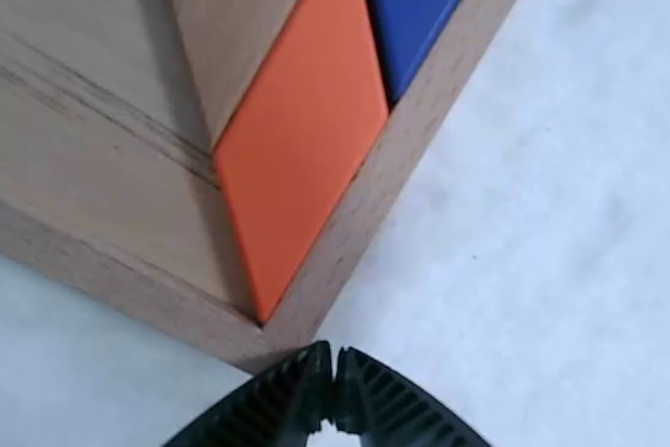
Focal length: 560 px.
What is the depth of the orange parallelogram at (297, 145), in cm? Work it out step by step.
Real size ≈ 2.5 cm
Opposite edges: (237, 111), (352, 177)
Size in pixels = √((352 - 237)² + (177 - 111)²) = 133 px
Depth = focal length · real size / size in pixels = 560 · 2.5 / 133 = 10.5 cm
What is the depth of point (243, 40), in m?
0.101
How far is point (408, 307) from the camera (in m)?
0.126
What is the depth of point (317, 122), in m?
0.105
